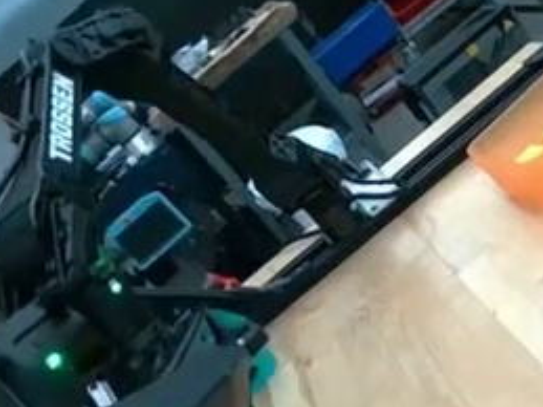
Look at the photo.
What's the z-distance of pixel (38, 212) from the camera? 50.1 cm
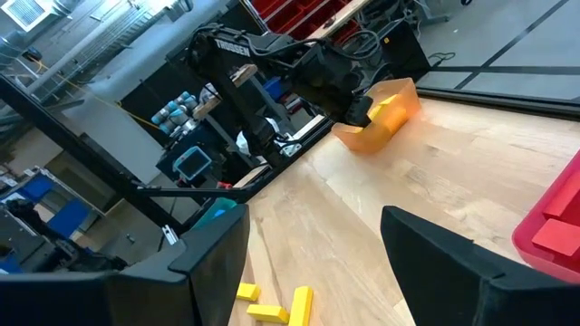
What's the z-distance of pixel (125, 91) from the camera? 473.1 cm
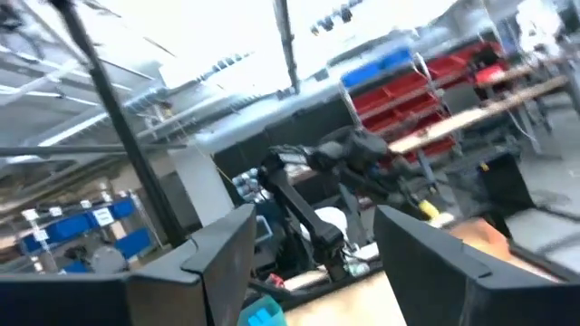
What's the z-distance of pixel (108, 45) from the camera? 315.3 cm
